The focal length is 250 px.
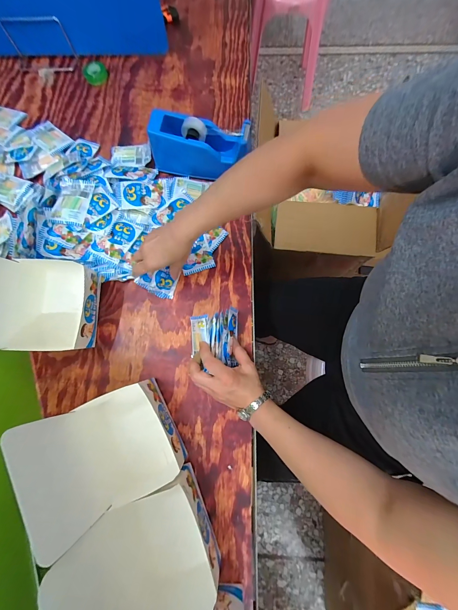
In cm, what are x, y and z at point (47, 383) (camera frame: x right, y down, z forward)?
(-33.4, 14.5, 46.9)

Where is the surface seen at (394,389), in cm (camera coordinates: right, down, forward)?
(14.3, 7.3, 22.0)

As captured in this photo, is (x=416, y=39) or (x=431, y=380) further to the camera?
(x=416, y=39)

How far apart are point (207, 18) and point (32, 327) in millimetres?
928

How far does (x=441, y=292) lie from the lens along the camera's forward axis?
0.200 m

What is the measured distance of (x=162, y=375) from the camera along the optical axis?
470 millimetres

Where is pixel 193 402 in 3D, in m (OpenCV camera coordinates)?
(-0.063, 0.174, 0.455)

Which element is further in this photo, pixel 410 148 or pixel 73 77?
pixel 73 77

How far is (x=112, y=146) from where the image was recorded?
0.612 meters

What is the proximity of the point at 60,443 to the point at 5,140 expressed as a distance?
71.4cm

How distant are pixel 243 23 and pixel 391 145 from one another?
2.716ft

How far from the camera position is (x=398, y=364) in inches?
8.74

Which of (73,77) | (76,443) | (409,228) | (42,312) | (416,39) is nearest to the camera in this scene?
(409,228)

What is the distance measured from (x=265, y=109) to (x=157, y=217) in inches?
17.16

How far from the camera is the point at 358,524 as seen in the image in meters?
0.275

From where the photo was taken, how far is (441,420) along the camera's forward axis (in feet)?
0.607

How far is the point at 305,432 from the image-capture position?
14.11 inches

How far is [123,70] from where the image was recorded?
0.672m

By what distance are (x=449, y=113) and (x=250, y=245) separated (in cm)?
36.5

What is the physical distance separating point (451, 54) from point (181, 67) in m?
1.874

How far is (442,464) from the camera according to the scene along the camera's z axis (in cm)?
18.9

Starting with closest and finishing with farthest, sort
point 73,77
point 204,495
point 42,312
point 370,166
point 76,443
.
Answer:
point 370,166
point 76,443
point 204,495
point 42,312
point 73,77

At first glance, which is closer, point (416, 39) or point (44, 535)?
point (44, 535)
